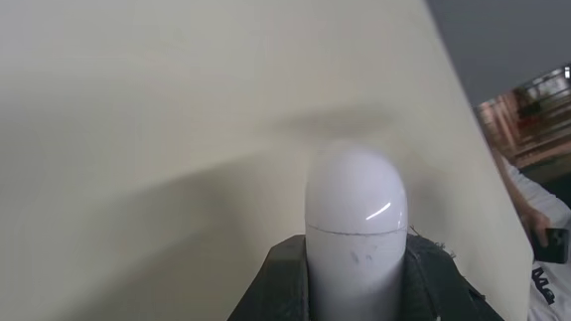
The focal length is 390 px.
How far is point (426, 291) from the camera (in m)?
0.068
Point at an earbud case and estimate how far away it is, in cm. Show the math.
Pixel: (356, 220)
Edges: (306, 248), (405, 248)
Apparent size = 405 - 306 = 99 px
True size ≈ 2.0 cm
Depth = focal length · true size / apparent size = 390 · 2.0 / 99 = 7.9 cm
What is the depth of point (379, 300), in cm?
7.6
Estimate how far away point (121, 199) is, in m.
0.103
